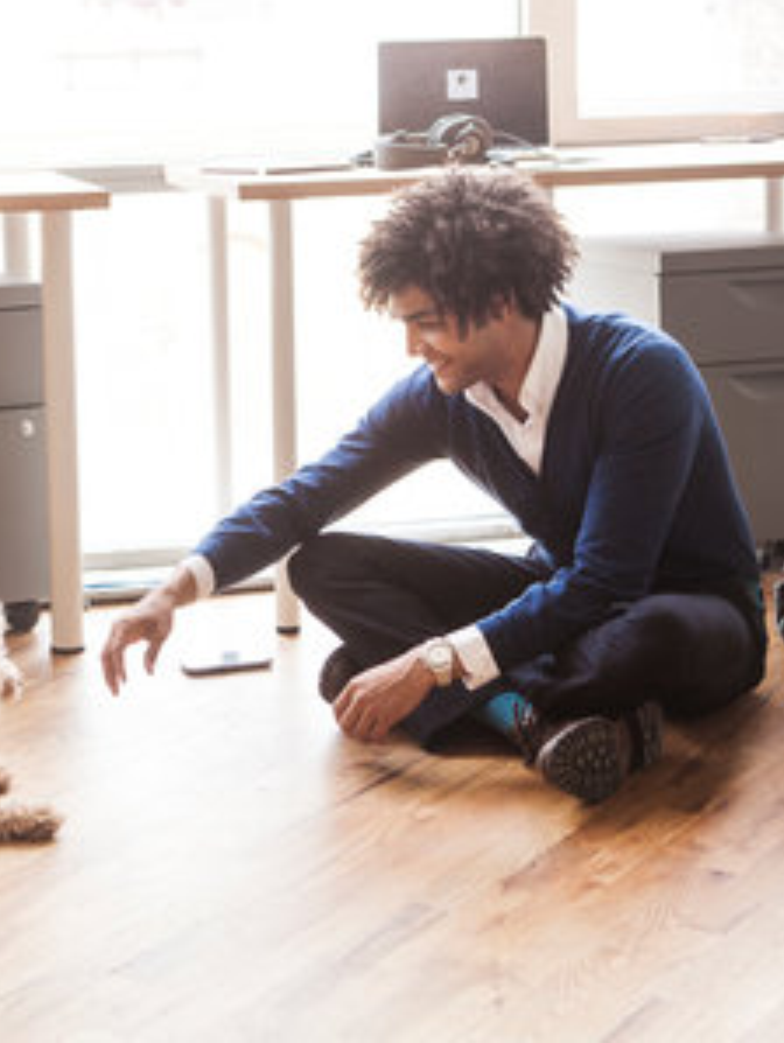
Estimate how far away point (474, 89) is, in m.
3.936
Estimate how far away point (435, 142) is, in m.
3.730
